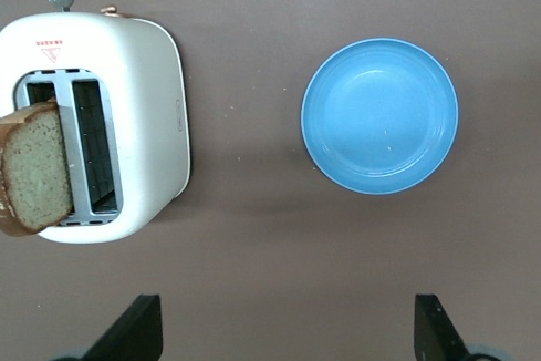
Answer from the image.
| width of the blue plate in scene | 198 mm |
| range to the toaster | 389 mm |
